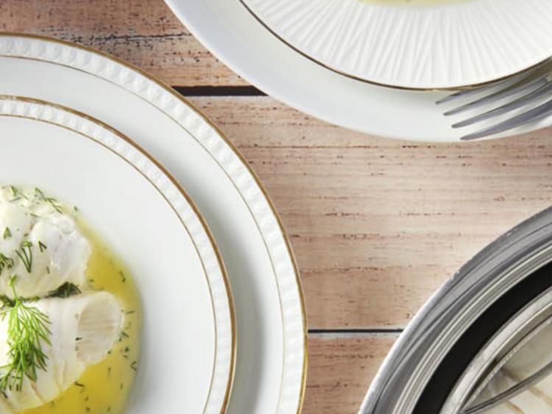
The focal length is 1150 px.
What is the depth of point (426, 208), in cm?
52.8
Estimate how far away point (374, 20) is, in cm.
50.0
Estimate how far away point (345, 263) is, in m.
0.529
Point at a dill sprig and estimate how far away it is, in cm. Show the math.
Position in the image: (22, 344)
Edge pixels: (13, 390), (28, 301)
Size in pixels = √((28 - 13)² + (390 - 301)²) = 90 px
True size ≈ 3.8 cm
Distance from the camera = focal length × true size / size in pixels = 1150 × 3.8 / 90 = 48.6 cm
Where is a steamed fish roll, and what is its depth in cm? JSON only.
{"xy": [12, 360], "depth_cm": 48.4}
